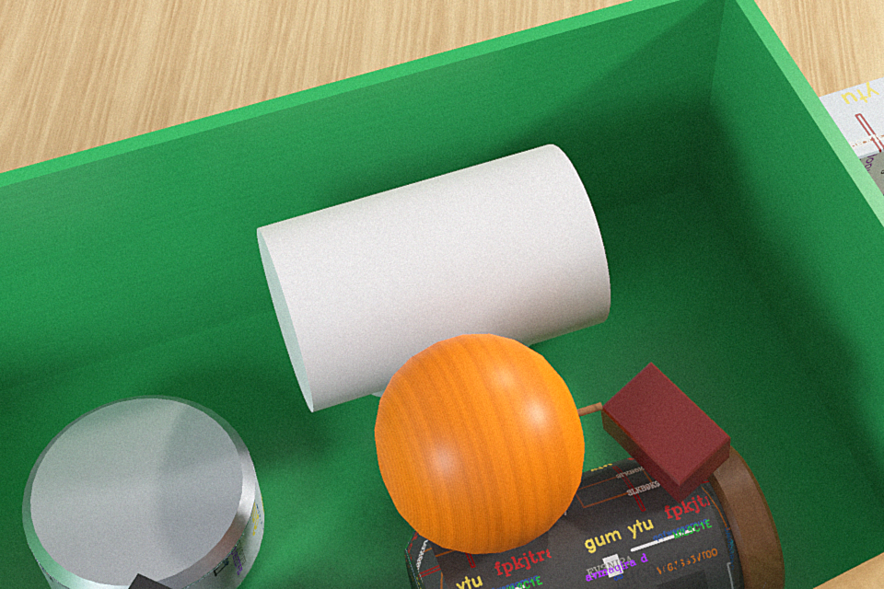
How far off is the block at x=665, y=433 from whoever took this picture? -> 0.518 m
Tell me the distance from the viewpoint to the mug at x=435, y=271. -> 0.551 m
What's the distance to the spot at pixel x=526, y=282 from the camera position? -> 0.558 m
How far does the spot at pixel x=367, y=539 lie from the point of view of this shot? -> 0.603 m
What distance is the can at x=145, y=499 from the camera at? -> 0.577 m
